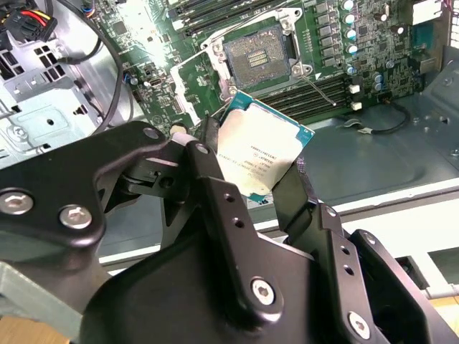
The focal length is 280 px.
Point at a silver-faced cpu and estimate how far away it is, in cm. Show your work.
Position in the image: (261, 154)
Endpoints: (219, 129), (288, 169)
Span in pixels = √((288 - 219)² + (169 - 129)²) = 80 px
Physical span ≈ 4.2 cm
Depth = focal length · physical span / span in pixels = 280 · 4.2 / 80 = 14.7 cm
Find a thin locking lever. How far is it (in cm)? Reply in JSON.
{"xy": [324, 94], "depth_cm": 31.1}
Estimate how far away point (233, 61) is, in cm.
29.2
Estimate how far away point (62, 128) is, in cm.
25.4
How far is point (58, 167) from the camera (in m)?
0.073
